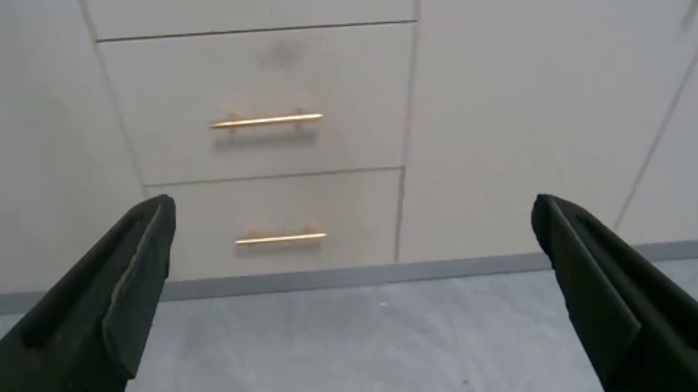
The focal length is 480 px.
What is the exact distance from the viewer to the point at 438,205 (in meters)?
0.831

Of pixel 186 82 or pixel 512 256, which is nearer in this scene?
pixel 186 82

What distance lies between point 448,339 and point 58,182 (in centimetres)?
67.7

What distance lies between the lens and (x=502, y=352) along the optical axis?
78.4 cm

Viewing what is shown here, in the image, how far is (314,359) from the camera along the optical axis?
2.536 feet

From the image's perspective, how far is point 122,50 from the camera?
592 mm

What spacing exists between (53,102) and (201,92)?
201 mm

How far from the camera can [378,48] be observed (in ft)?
2.087

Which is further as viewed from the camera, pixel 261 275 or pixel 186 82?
pixel 261 275

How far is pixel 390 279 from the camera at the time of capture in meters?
0.921

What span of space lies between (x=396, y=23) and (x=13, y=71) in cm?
49.3

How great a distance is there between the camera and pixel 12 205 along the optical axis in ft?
2.371

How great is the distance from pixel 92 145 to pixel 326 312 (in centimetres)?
46.9

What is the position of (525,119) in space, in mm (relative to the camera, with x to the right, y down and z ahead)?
(268, -115, 744)

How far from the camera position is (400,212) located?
83.1cm

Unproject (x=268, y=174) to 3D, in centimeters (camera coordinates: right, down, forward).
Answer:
(-12.6, -3.3, 74.1)

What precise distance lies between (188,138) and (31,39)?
223mm

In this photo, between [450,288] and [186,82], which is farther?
[450,288]

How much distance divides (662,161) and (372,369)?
603 mm

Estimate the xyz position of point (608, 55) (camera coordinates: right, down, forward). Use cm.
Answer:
(36.3, -19.6, 69.3)

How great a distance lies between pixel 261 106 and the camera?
666 millimetres
